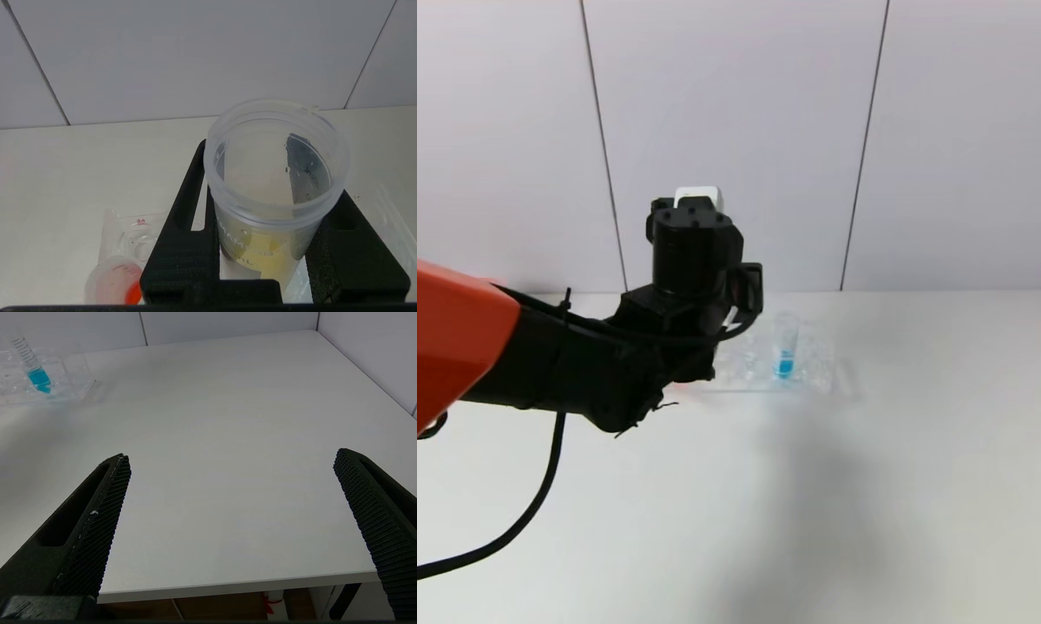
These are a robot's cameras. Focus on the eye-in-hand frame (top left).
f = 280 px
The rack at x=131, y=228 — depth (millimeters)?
301

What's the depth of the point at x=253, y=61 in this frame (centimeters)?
34.1

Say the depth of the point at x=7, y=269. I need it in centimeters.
27.8

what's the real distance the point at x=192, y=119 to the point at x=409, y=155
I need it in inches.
12.1

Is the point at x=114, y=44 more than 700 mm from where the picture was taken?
no

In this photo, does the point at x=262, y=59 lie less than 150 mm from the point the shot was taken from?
no

